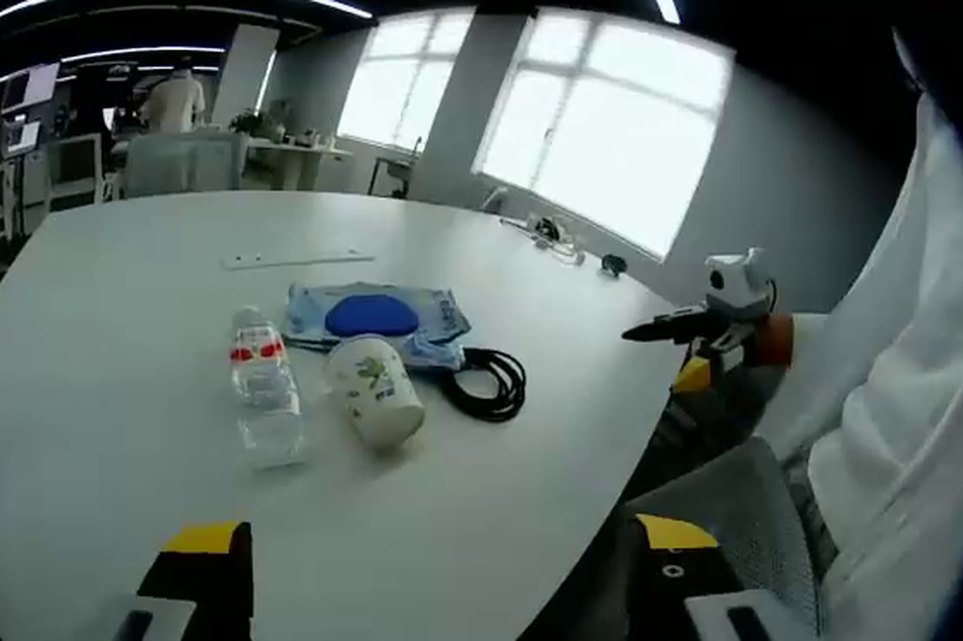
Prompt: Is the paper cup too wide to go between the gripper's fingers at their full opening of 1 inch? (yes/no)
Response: yes

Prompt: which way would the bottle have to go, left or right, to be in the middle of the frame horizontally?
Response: right

